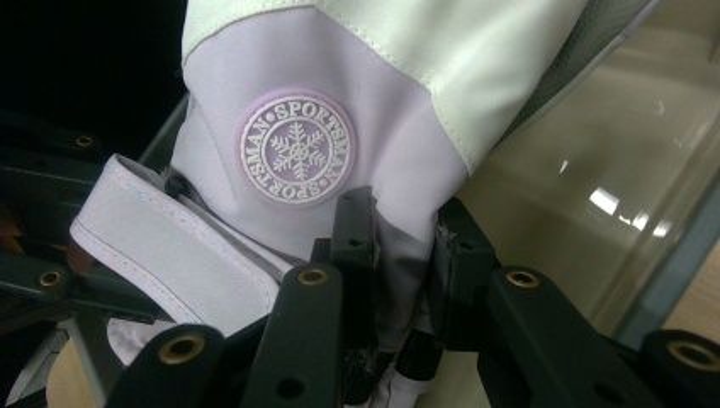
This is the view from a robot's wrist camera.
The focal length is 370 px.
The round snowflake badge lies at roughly 86 mm from the camera.
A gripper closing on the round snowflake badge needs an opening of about 27 mm.
